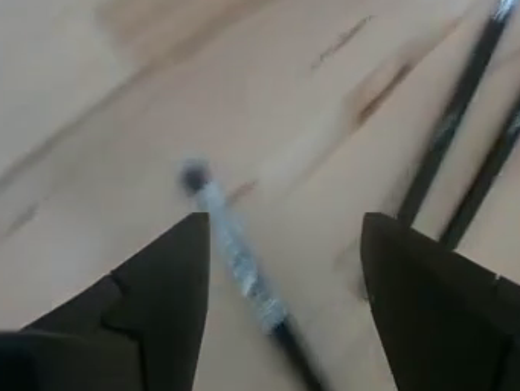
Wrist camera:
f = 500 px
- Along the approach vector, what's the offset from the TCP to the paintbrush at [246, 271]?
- Looks like 2.0 centimetres.
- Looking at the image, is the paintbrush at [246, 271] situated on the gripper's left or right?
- I'd say left.
